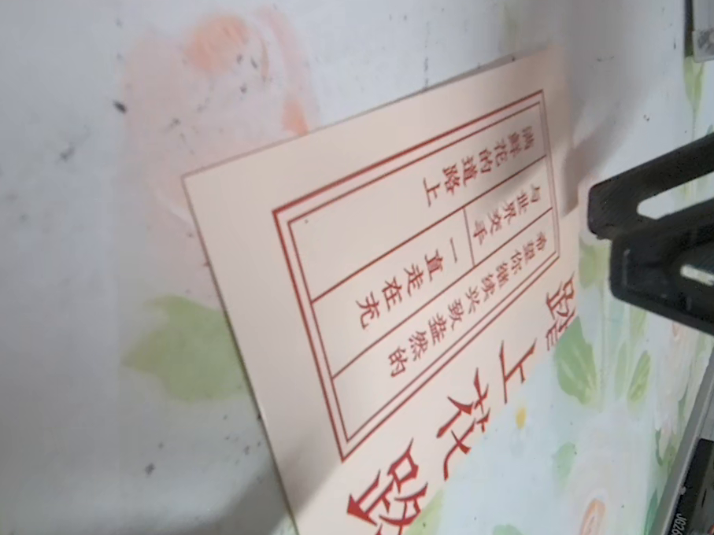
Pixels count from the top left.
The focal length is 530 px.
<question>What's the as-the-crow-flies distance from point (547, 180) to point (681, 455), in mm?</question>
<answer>278 mm</answer>
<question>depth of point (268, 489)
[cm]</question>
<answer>10.0 cm</answer>
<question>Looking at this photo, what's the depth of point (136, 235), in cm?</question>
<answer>7.9 cm</answer>
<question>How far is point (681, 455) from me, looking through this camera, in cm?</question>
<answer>35.6 cm</answer>
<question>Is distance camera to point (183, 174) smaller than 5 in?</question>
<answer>yes</answer>
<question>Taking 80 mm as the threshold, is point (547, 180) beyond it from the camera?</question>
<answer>yes</answer>
